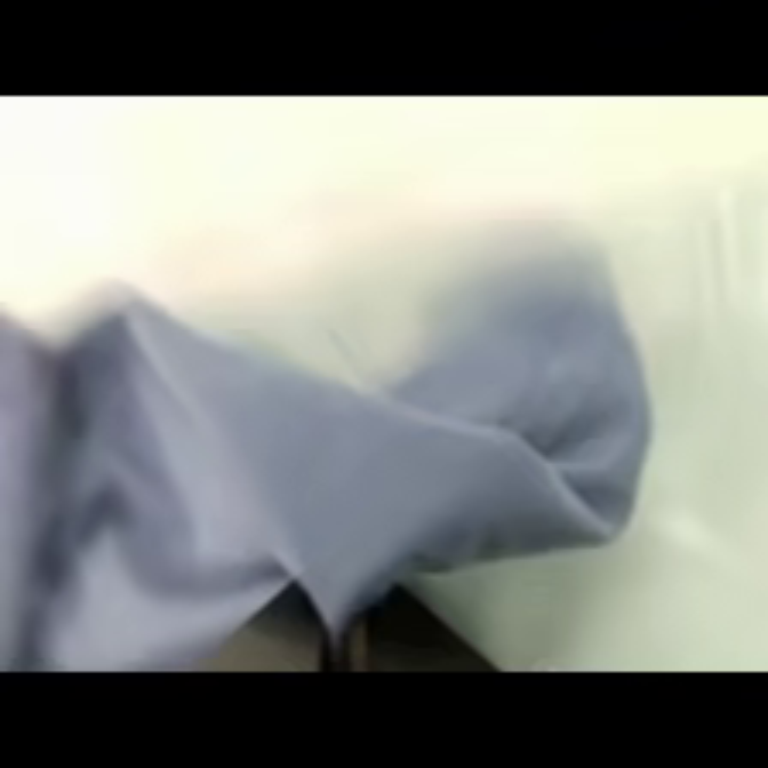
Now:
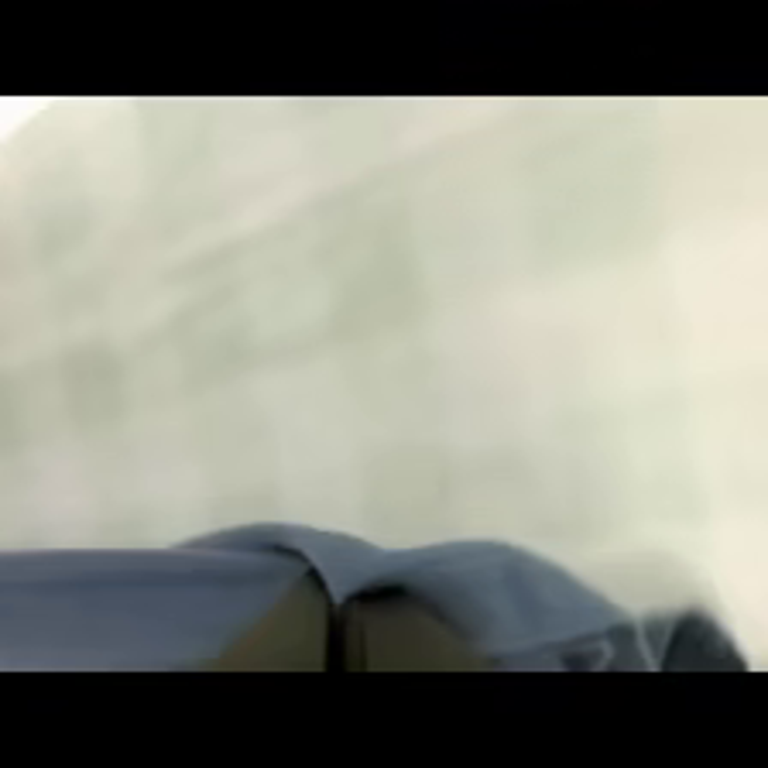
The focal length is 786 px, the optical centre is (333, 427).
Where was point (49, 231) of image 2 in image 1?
out of view
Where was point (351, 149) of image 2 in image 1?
out of view
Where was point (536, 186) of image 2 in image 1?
out of view
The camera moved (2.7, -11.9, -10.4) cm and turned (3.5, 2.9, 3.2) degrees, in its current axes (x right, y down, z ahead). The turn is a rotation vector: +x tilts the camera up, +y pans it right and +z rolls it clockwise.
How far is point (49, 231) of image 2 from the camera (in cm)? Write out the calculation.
In image 1: out of view, so can't triangulate
Depth by eye ≈ 37.9 cm
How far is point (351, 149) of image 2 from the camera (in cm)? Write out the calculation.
In image 1: out of view, so can't triangulate
Depth by eye ≈ 28.6 cm
